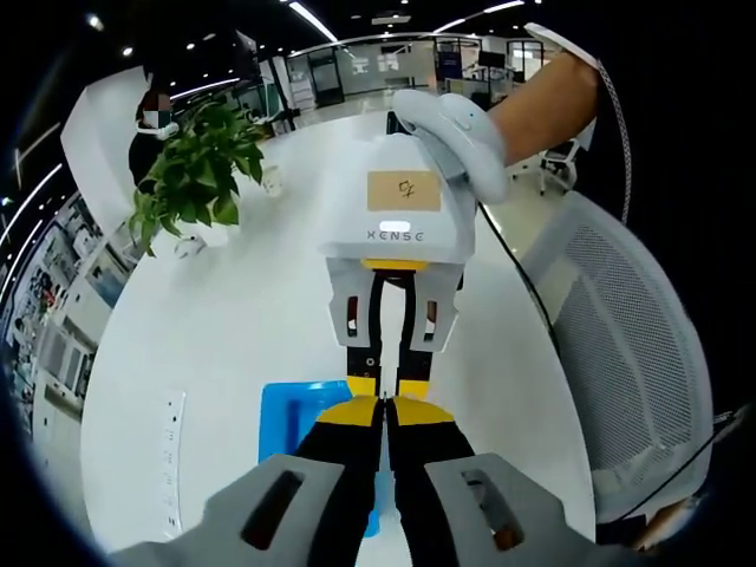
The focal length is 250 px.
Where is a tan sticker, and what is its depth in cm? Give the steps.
Position in the image: (392, 189)
Endpoints: (367, 191), (440, 191)
Span in the image = 440 - 367 = 73 px
Real span ≈ 2.5 cm
Depth = focal length * real span / span in the image = 250 * 2.5 / 73 = 8.6 cm
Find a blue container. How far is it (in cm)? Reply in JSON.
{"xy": [292, 406], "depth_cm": 27.0}
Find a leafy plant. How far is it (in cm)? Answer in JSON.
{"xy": [190, 177], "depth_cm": 33.5}
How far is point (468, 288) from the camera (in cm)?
35.8
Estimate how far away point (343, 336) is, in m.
0.161
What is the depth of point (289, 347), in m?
0.333
